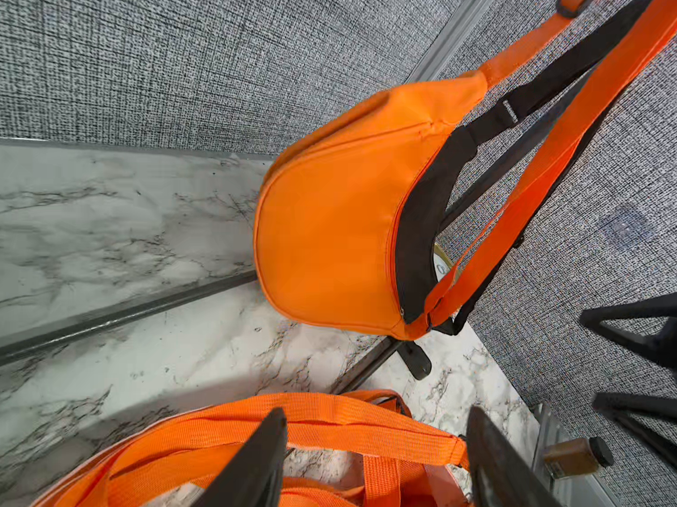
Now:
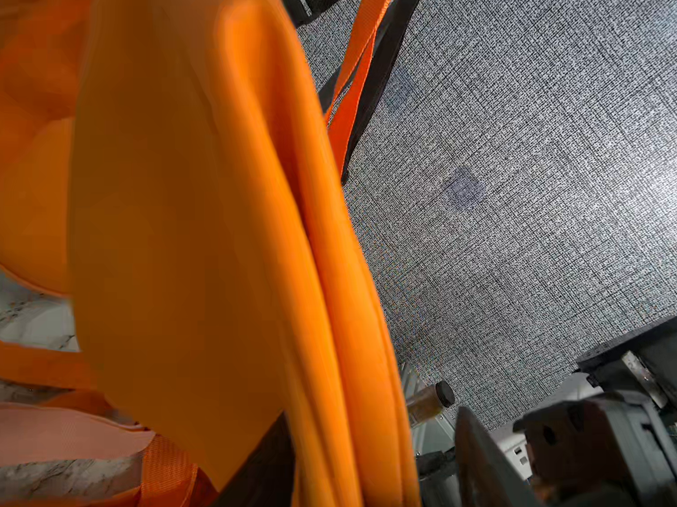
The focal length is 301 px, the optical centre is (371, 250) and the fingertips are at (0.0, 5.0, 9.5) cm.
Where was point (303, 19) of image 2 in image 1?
[509, 125]
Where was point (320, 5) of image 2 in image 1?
[528, 112]
